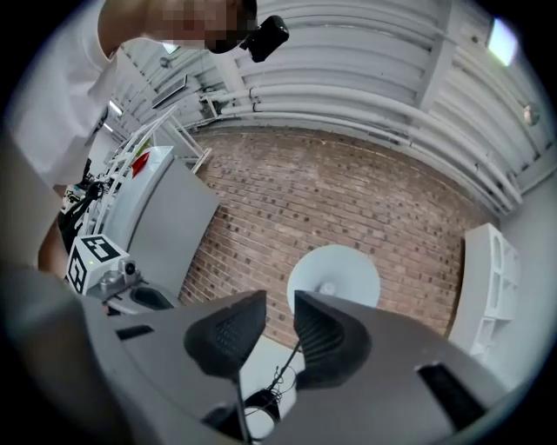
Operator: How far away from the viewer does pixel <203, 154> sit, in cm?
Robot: About 122.5 cm.
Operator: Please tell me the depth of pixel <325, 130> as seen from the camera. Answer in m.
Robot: Estimated at 1.137 m.
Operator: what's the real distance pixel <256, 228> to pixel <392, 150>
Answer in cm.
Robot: About 146.3 cm.
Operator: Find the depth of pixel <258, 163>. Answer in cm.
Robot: It's about 113.1 cm away.
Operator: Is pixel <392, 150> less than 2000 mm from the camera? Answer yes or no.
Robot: Yes.
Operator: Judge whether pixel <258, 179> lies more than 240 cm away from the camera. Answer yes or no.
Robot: No.
